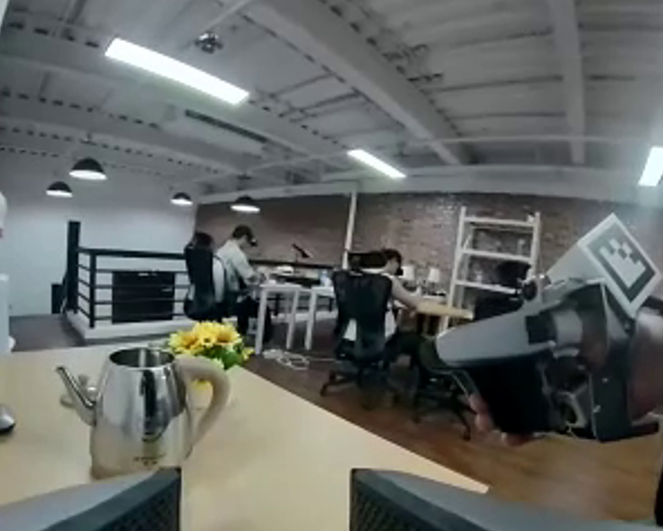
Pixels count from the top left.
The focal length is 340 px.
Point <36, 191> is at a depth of 4.06m.
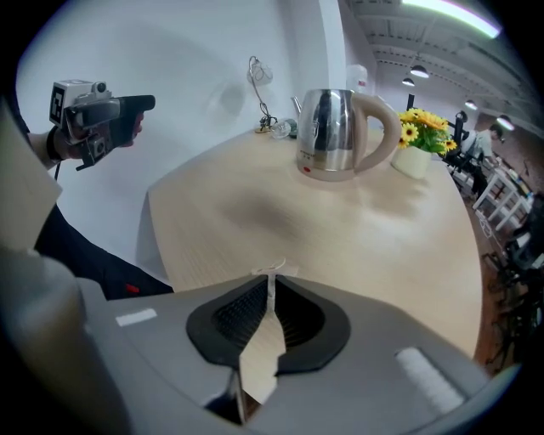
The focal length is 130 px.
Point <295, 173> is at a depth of 0.29m.
